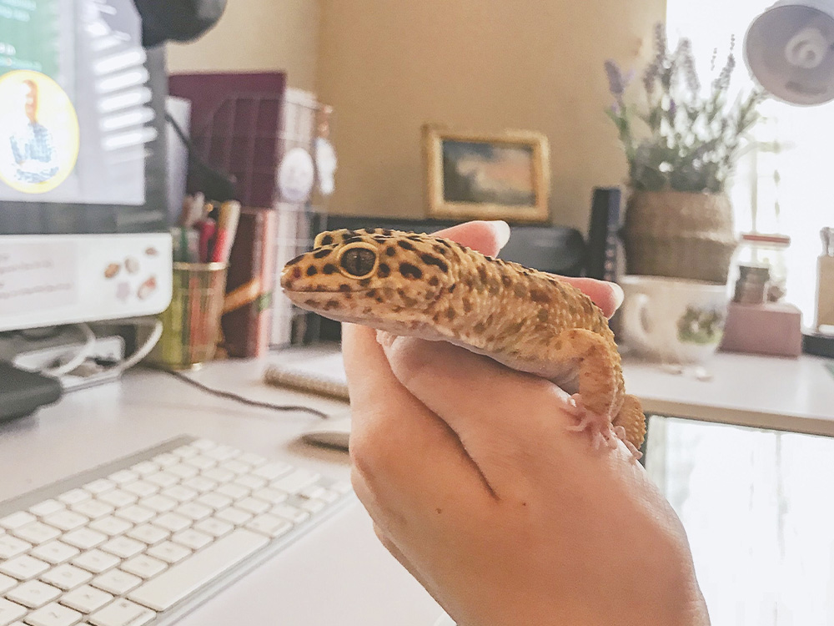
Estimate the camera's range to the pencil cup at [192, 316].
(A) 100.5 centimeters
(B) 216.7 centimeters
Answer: A
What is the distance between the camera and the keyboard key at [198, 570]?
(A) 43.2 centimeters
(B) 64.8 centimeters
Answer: B
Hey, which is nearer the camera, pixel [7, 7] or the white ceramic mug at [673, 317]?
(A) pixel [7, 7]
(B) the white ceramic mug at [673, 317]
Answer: A
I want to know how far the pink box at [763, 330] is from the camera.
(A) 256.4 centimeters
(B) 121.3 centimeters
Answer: B
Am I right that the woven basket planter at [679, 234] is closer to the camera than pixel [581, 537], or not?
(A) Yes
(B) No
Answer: B
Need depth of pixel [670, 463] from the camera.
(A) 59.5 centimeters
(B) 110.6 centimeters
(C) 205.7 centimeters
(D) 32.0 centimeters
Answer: B
